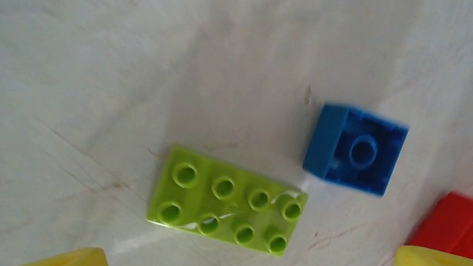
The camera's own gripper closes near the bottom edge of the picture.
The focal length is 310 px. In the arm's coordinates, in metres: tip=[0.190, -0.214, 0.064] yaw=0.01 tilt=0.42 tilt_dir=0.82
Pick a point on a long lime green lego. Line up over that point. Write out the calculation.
Long lime green lego: pixel (205, 196)
Going straight down, the gripper lands at: (223, 220)
Error right in the image ≈ -0.007 m
Error up in the image ≈ 0.011 m
Image right, in the arm's axes = (cos(yaw), sin(yaw)) = (cos(0.01), sin(0.01)) = (1.000, 0.010)
Image up, in the arm's axes = (-sin(yaw), cos(yaw)) = (-0.010, 1.000)
Move = error right × image right + error up × image up = -0.007 × (1.000, 0.010) + 0.011 × (-0.010, 1.000) = (-0.007, 0.011) m
New position = tip + move = (0.190, -0.214) + (-0.007, 0.011) = (0.183, -0.203) m
Distance to move = √((-0.007)² + 0.011²) = 0.013 m
Lined up to begin with (within 0.02 m)? 0.013 < 0.02, so yes
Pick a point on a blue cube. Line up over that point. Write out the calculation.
Blue cube: pixel (355, 146)
Going straight down, the gripper lands at: (223, 220)
Error right in the image ≈ 0.056 m
Error up in the image ≈ 0.029 m
Image right, in the arm's axes = (cos(yaw), sin(yaw)) = (cos(0.01), sin(0.01)) = (1.000, 0.010)
Image up, in the arm's axes = (-sin(yaw), cos(yaw)) = (-0.010, 1.000)
Move = error right × image right + error up × image up = 0.056 × (1.000, 0.010) + 0.029 × (-0.010, 1.000) = (0.056, 0.030) m
New position = tip + move = (0.190, -0.214) + (0.056, 0.030) = (0.246, -0.184) m
Distance to move = √(0.056² + 0.030²) = 0.064 m
Lined up to begin with (within 0.02 m)? 0.064 ≥ 0.02, so no
